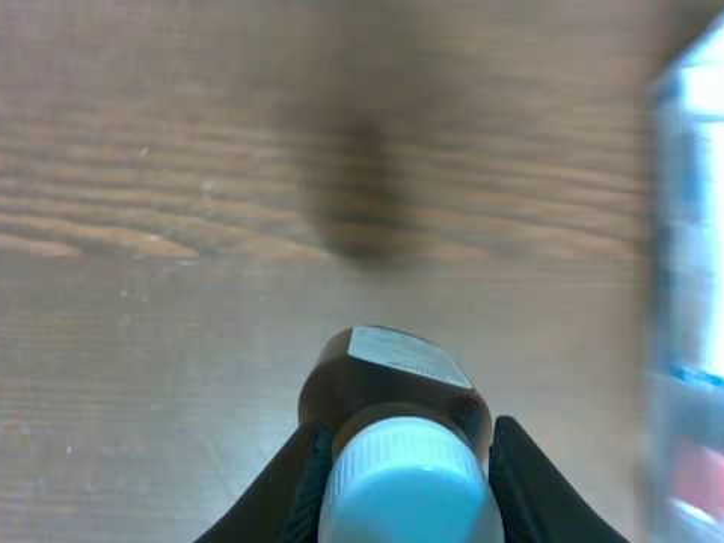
i need the depth for pixel column 394, row 322
Answer:
Around 26.8 cm
Camera distance of pixel column 459, row 53?
Answer:
Around 27.7 cm
Compared with pixel column 709, row 168, is pixel column 309, row 80 farther from the camera?
Answer:
Yes
Is pixel column 130, row 148 less than 60 cm from the camera?
Answer:
Yes
Checking: how far is pixel column 3, row 475 from my camera right now?
Answer:
Around 26.3 cm
In this picture, how far from the camera is pixel column 690, row 392?
Answer:
Around 26.6 cm
Based on this photo, what's the distance between pixel column 709, row 168 and pixel column 3, row 475?
Answer:
Around 38.2 cm
